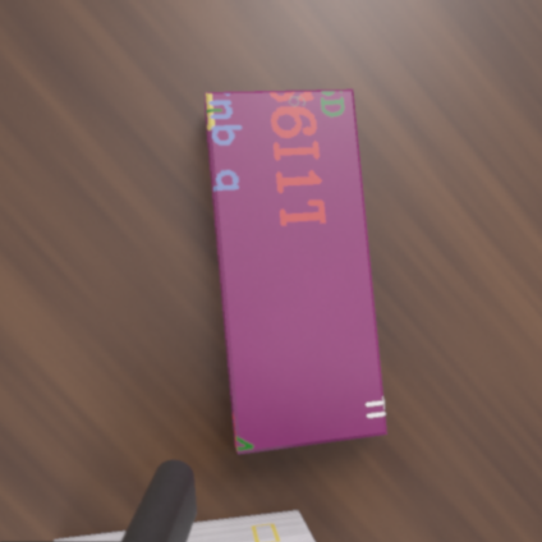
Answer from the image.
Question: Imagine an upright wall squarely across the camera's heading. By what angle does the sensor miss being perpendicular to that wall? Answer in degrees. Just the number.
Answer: 8

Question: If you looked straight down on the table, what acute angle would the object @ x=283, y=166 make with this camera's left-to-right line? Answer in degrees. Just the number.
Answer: 85

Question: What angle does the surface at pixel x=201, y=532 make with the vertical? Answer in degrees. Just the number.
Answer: 0

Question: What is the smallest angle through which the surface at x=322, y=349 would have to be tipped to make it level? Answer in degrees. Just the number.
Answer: 0

